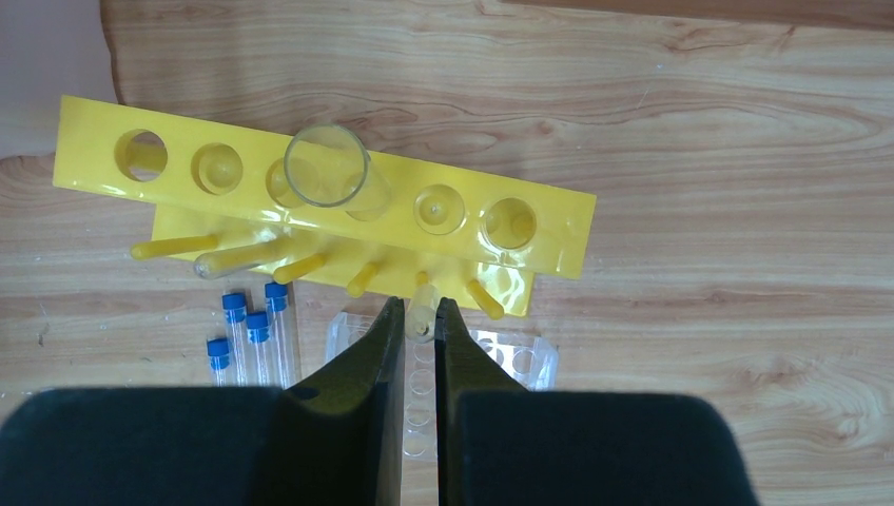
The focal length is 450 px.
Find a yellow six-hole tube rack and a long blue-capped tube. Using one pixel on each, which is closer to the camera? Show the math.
Yellow six-hole tube rack: pixel (228, 205), depth ≈ 19.2 cm
Long blue-capped tube: pixel (280, 311), depth ≈ 28.0 cm
Depths: 19.2 < 28.0
Closer to the camera: yellow six-hole tube rack
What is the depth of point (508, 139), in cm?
28.4
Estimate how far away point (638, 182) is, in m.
0.289
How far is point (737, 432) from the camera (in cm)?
30.4
